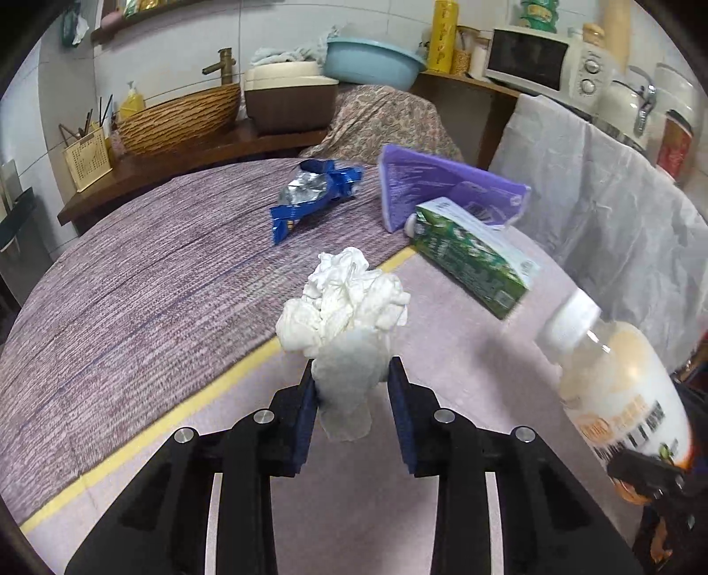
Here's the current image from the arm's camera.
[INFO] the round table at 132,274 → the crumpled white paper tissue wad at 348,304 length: 10 inches
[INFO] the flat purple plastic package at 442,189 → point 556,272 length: 7 inches
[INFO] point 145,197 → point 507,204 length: 20 inches
